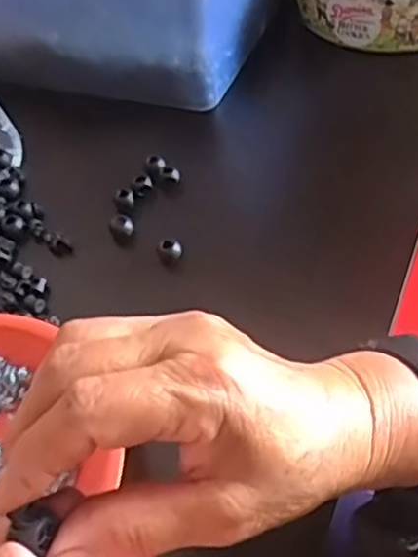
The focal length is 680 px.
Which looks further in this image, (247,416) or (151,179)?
(151,179)

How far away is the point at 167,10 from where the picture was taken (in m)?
0.49

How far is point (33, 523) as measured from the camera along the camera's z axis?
237mm

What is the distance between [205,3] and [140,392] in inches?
13.72

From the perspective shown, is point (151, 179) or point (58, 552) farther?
point (151, 179)

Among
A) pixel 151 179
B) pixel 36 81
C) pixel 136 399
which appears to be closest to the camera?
pixel 136 399

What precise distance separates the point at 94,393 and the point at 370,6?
18.01 inches

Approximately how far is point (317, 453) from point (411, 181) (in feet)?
0.97

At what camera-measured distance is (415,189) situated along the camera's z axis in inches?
19.01

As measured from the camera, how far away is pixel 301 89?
0.60 meters

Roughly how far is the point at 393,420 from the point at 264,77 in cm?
42.6

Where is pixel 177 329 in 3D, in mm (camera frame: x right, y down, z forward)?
(-9, 17, 240)

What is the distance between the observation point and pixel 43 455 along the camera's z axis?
8.72 inches

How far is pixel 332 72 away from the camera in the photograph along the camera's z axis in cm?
57.9

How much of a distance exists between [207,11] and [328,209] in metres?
0.17

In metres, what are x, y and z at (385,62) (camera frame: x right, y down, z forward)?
(0.156, -0.191, 0.570)

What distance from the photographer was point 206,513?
23.3 centimetres

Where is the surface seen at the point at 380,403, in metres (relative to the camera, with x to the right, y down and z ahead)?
(0.072, 0.052, 0.276)

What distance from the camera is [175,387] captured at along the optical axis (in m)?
0.22

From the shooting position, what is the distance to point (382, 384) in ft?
0.93

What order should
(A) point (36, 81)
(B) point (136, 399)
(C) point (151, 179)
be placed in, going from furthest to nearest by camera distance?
(A) point (36, 81) → (C) point (151, 179) → (B) point (136, 399)

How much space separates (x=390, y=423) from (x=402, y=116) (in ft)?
1.08

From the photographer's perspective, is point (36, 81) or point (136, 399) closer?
point (136, 399)
